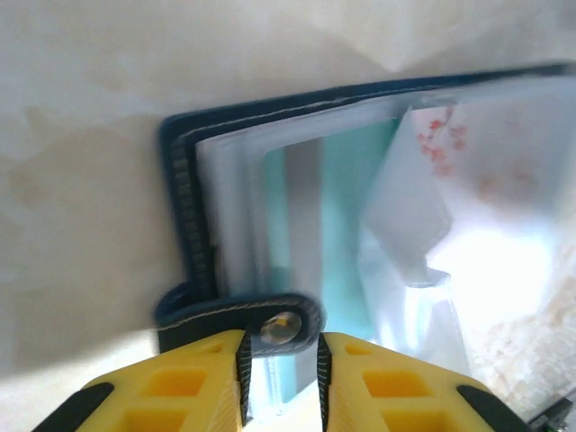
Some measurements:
> Which sits in front relative to the camera, the point at [557, 295] or the point at [474, 93]?
point at [474, 93]
> Which sits in front relative to the camera, the point at [241, 382] or the teal card at [346, 225]?
point at [241, 382]
> Which sits in front relative to the camera, the point at [78, 356] or the point at [513, 16]?
point at [78, 356]
> What's the straight distance from the teal card at [346, 225] over to the point at [190, 357]? (in cm)
6.5
> How far from the camera would you say the point at [194, 92] is? (in cm)
8.1
> Range to the point at [190, 357]? (in cm)
7.4
> How far is the point at [194, 92] from the point at [241, 382]? (in cm)
7.1
> What is the true 3D distance from the point at [557, 295] to the point at [513, 16]? (in cm)
24.6
